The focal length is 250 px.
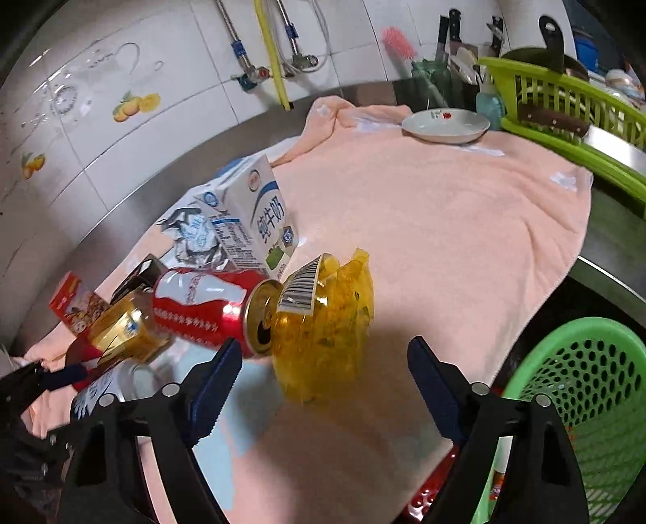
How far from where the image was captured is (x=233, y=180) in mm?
166

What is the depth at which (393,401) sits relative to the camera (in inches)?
5.24

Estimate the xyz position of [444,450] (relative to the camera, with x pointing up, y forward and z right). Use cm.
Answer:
(-10.9, 11.0, 7.5)

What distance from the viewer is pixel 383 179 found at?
31.3cm

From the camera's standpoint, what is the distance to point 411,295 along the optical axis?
181 mm

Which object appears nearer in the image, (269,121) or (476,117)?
(476,117)

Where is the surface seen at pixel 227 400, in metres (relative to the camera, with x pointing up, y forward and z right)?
(-0.096, 0.161, -0.072)

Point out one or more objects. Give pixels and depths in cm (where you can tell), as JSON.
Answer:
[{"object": "cola can", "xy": [206, 310], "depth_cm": 14.8}, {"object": "green mesh basket", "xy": [586, 387]}, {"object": "white plate", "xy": [444, 125], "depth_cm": 39.7}, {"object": "crumpled yellow wrapper", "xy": [323, 323], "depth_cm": 13.8}, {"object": "green dish rack", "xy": [573, 105]}]

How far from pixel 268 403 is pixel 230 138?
48.6 cm

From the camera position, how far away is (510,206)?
0.208 meters

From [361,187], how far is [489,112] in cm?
35.2

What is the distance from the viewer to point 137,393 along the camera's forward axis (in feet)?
0.430

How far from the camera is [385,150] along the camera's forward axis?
0.379m

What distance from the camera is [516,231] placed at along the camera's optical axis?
18.9 cm

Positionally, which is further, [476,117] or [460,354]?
[476,117]

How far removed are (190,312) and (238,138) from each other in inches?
16.92

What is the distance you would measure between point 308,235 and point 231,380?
19.9 cm

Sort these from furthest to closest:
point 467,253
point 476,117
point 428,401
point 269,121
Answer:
point 269,121 > point 476,117 > point 467,253 > point 428,401
